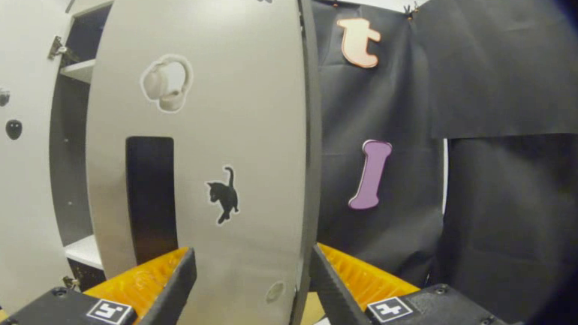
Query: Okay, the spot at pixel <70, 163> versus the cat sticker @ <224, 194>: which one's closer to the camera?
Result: cat sticker @ <224, 194>
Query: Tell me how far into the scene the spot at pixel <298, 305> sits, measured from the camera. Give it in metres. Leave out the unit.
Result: 0.327
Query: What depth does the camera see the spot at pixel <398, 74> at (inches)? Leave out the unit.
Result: 34.2
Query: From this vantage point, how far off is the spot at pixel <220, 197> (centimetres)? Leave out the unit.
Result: 24.0
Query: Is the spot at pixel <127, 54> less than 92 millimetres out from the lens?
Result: no
